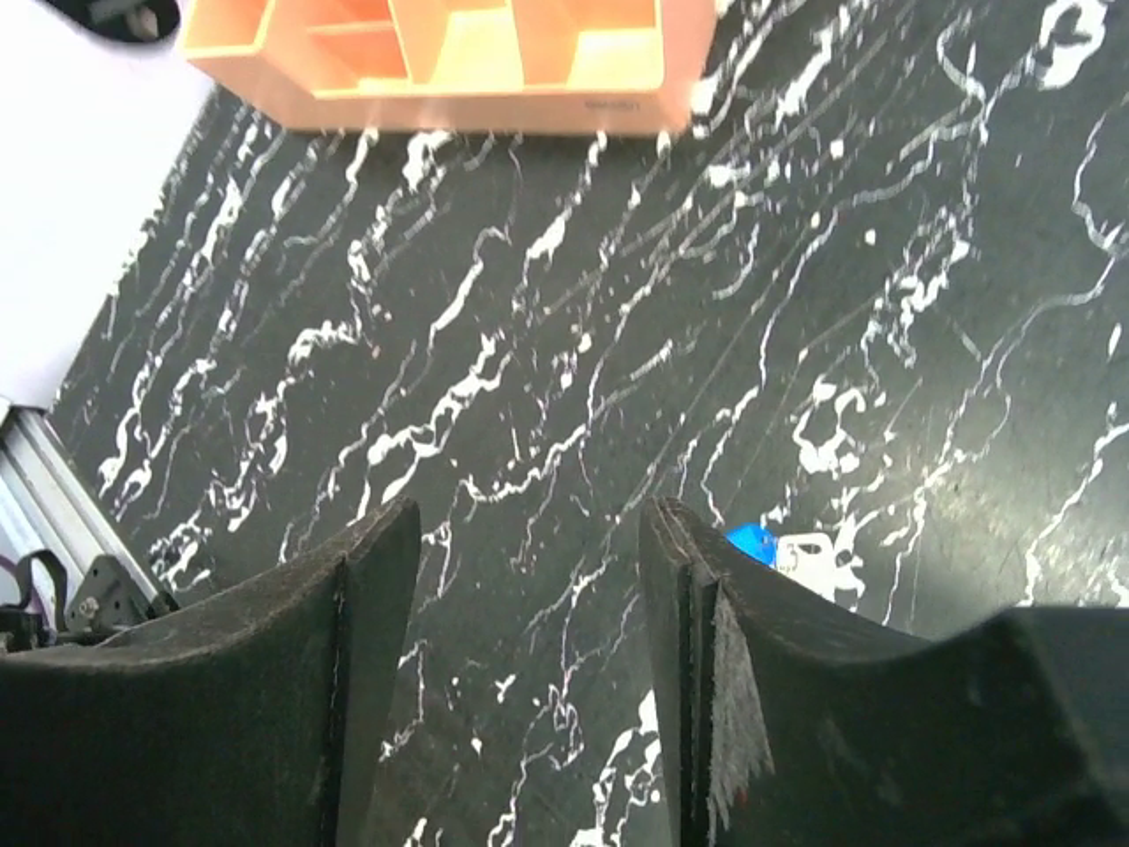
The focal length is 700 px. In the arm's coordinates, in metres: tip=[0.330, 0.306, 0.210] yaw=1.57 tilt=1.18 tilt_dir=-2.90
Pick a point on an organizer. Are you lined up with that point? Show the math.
Organizer: at (355, 44)
Spot straight below the gripper: (746, 553)
Gap right in the picture: about -0.207 m
Gap up in the picture: about 0.313 m
Picture right, in the arm's axes = (cos(yaw), sin(yaw)) = (cos(1.57), sin(1.57)) = (0.001, 1.000)
Picture up, in the arm's axes = (-sin(yaw), cos(yaw)) = (-1.000, 0.001)
Move = gap right * picture right + gap up * picture up = -0.207 * (0.001, 1.000) + 0.313 * (-1.000, 0.001) = (-0.313, -0.207) m
New position = tip + move = (0.330, 0.306) + (-0.313, -0.207) = (0.017, 0.099) m
Length of the move = sqrt((-0.313)^2 + (-0.207)^2) = 0.375 m
Lined up (within 0.02 m)? 0.375 >= 0.02, so no
